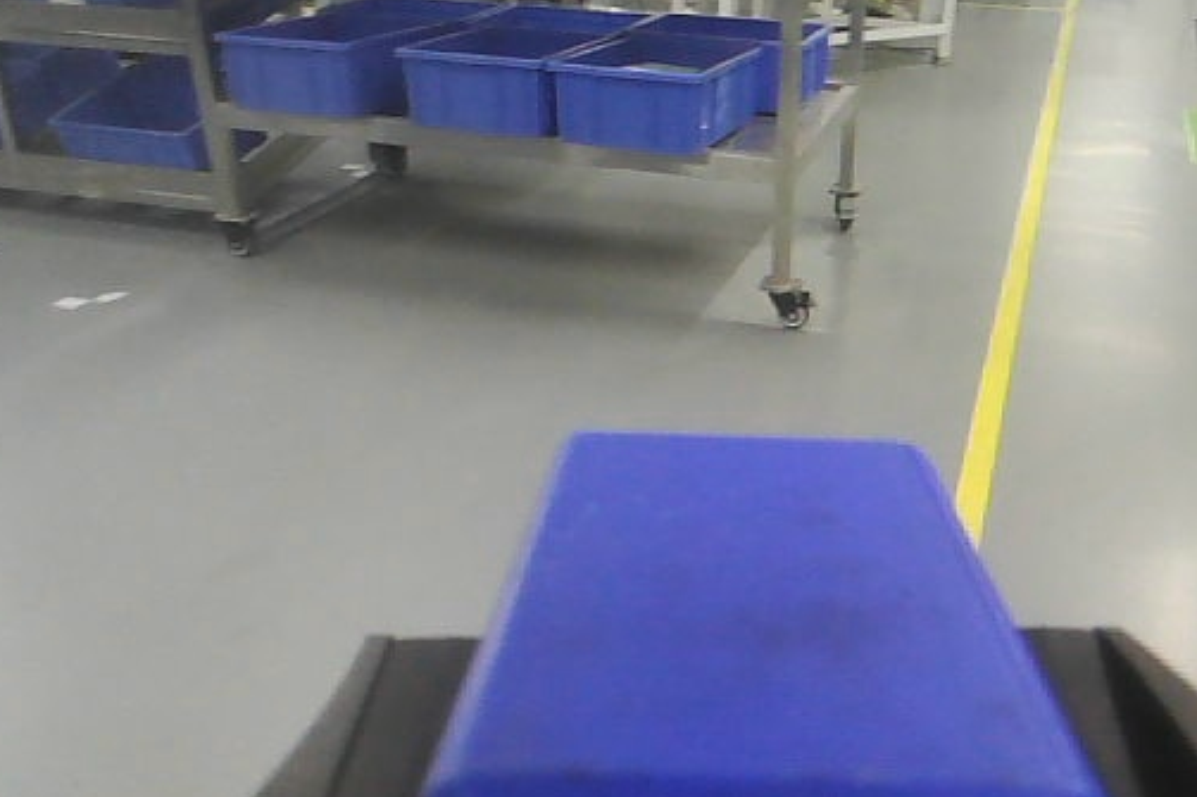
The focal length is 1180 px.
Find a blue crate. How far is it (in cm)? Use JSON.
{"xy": [762, 757], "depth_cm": 7.6}
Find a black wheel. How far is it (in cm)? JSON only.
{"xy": [389, 167], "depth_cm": 362.3}
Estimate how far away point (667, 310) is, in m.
2.745
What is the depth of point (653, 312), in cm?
273.2
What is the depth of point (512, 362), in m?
2.499
